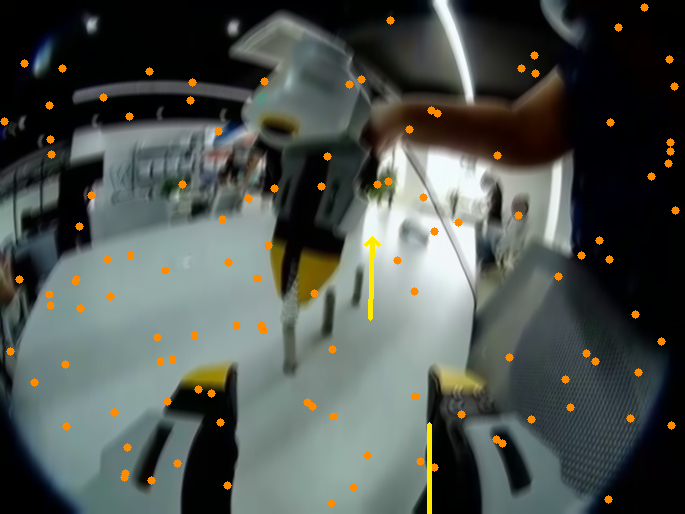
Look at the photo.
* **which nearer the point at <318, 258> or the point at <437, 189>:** The point at <318, 258>.
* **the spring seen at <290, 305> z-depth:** 0.19 meters.
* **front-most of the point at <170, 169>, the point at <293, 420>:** The point at <293, 420>.
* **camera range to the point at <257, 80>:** 3.01 meters.
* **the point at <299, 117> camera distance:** 0.11 meters.
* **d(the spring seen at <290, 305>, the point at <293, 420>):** 0.10 meters.
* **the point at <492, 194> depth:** 3.17 meters.
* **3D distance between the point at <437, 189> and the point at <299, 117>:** 5.11 meters.
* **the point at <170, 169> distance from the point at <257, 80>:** 2.68 meters.
